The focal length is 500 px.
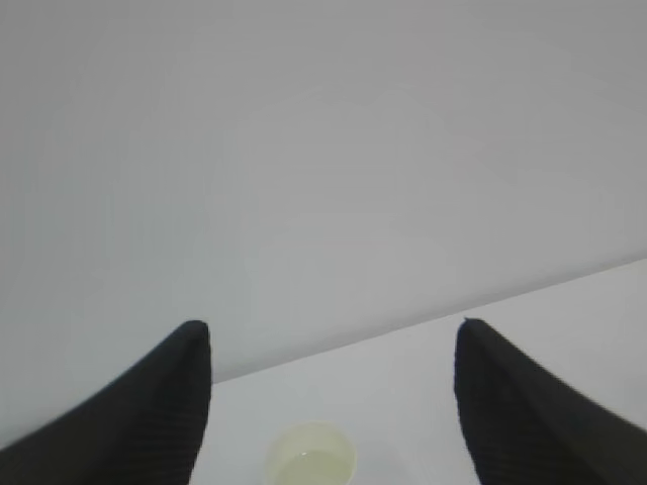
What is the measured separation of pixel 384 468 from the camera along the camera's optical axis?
452mm

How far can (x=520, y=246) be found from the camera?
25.77 inches

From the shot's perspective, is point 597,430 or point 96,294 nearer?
point 597,430

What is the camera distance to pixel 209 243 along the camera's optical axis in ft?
1.727

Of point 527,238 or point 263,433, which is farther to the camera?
point 527,238

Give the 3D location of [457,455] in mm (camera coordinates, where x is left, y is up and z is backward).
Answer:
(-122, -208, -455)

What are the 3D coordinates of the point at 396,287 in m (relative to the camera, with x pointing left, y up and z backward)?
(-0.092, -0.077, -0.626)

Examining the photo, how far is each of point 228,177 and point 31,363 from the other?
0.949 ft

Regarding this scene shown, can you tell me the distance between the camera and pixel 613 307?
0.635 meters

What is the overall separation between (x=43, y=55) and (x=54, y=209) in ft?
0.459

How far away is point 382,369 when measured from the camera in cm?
57.8

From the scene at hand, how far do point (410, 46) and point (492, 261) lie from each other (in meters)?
0.306

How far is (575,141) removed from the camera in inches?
23.83

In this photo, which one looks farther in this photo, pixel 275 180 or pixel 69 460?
pixel 275 180

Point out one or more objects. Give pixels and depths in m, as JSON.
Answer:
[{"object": "cup", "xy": [311, 457], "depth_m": 0.390}]

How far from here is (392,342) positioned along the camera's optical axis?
2.049 feet

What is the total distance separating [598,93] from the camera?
58.4 cm

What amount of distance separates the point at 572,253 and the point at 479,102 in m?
0.282
